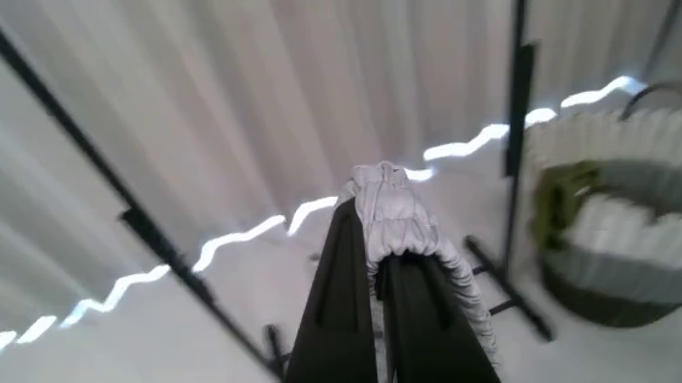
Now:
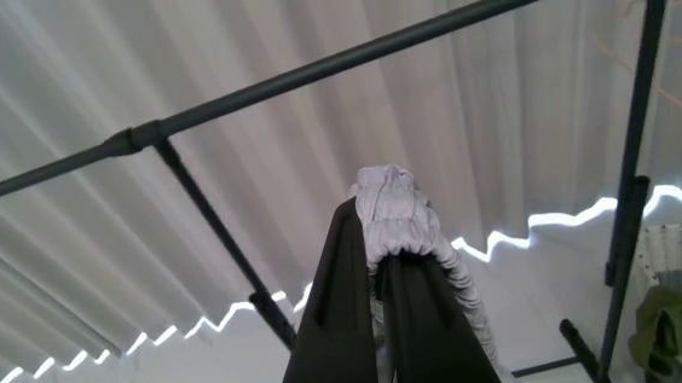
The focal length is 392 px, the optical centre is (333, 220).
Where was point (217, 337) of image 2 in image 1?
[106, 319]
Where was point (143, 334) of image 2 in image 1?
[3, 332]
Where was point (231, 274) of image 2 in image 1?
[116, 242]
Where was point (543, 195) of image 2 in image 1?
[437, 127]
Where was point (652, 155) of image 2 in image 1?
hidden
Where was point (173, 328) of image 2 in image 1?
[48, 318]
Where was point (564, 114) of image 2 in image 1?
[448, 37]
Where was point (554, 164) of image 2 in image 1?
[444, 92]
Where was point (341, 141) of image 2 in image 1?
[226, 68]
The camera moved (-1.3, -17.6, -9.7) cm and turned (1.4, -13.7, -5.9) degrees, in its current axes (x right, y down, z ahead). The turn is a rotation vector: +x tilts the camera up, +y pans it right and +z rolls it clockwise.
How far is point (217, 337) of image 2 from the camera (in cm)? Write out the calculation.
Same point in image 1: (106, 319)
Lens distortion: small
Corrected for the turn = (106, 319) rotated by (-1.4, 13.7, 5.9) degrees = (209, 302)
Parallax in y = 302 - 337 = -35 px
Pixels from centre = 302 - 220 = 82 px
Depth = (focal length * move down - pixels from centre * move ahead) / parallax = (392 * (-17.6) - 82 * (-9.7)) / (-35) = (-6899.2 - (-795.4)) / (-35) = -6103.8 / (-35) = 174.4 cm
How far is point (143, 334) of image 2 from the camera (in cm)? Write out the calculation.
Same point in image 1: (3, 332)
Lens distortion: small
Corrected for the turn = (3, 332) rotated by (-1.4, 13.7, 5.9) degrees = (129, 300)
Parallax in y = 300 - 334 = -34 px
Pixels from centre = 300 - 220 = 80 px
Depth = (focal length * move down - pixels from centre * move ahead) / parallax = (392 * (-17.6) - 80 * (-9.7)) / (-34) = (-6899.2 - (-776)) / (-34) = -6123.2 / (-34) = 180.1 cm
